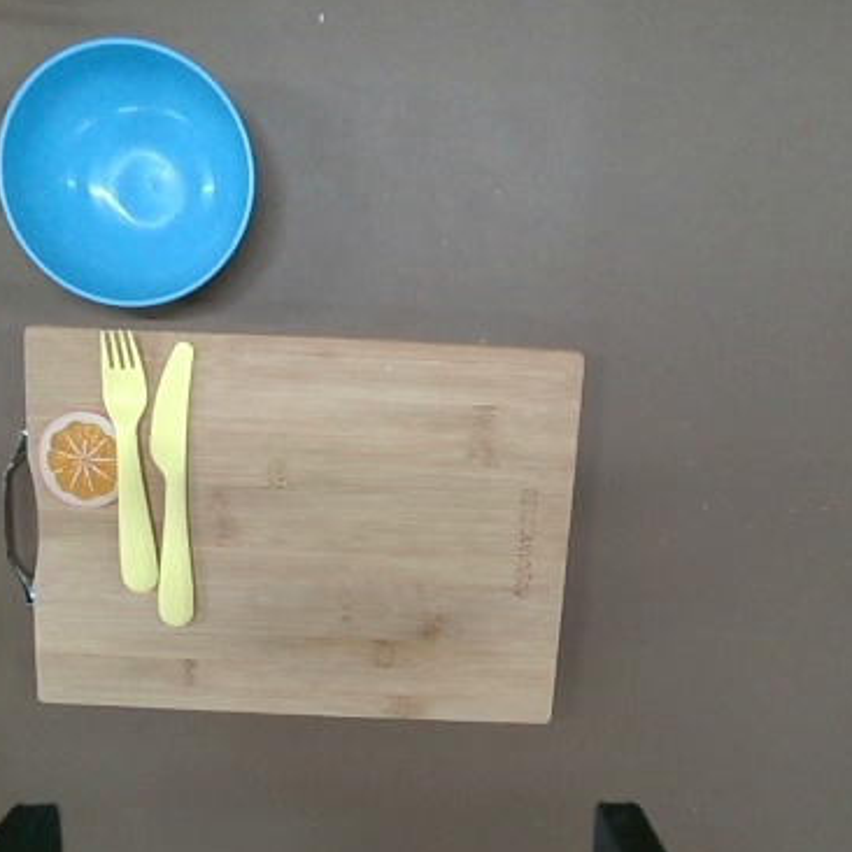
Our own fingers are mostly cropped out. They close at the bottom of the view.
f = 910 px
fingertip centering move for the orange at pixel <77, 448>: 0.17 m left, 0.05 m up
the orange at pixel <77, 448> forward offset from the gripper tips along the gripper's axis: 0.38 m
